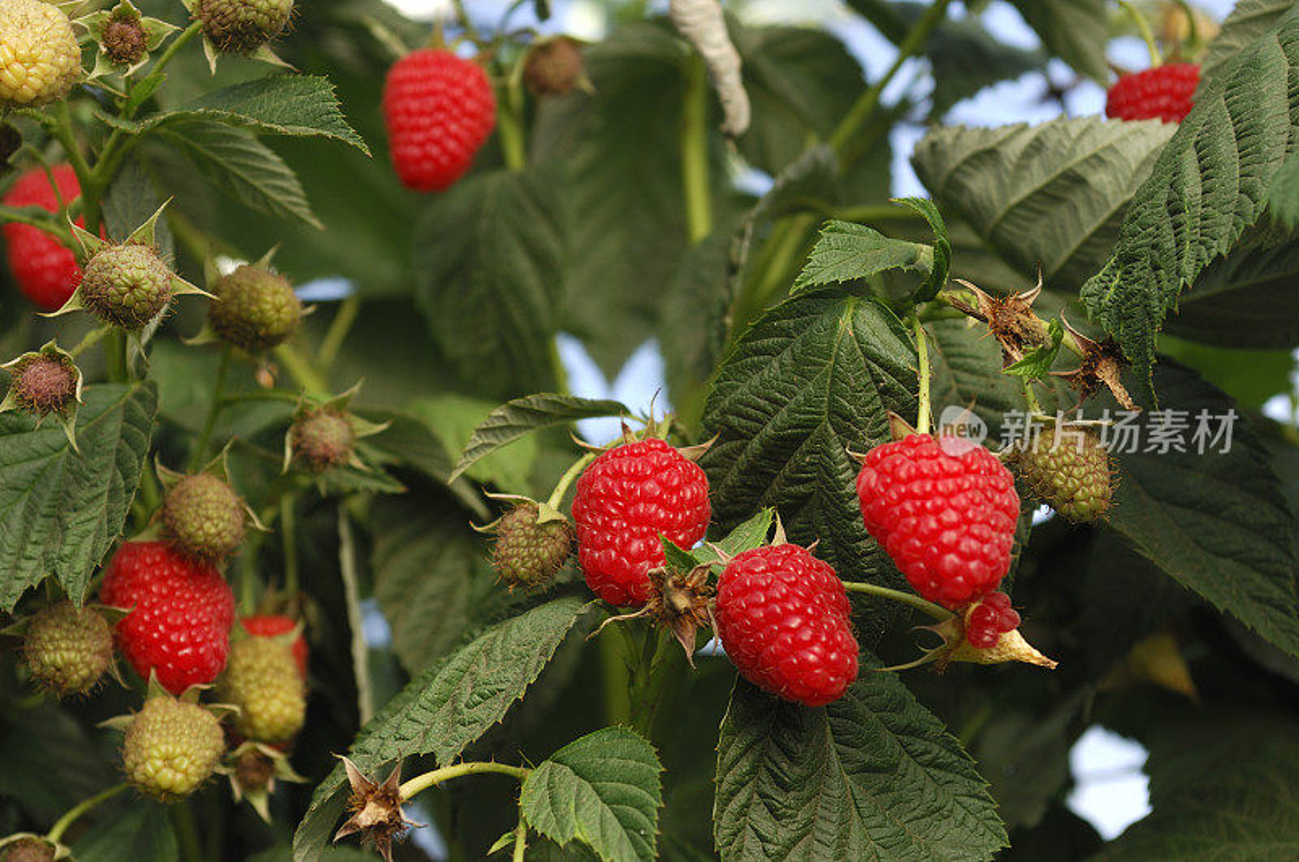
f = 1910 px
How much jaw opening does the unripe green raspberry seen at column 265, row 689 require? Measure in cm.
1.6 cm

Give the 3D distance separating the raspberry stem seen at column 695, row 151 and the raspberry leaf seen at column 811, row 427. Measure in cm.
13.8 cm

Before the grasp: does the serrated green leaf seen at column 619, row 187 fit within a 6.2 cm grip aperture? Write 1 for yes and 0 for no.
1

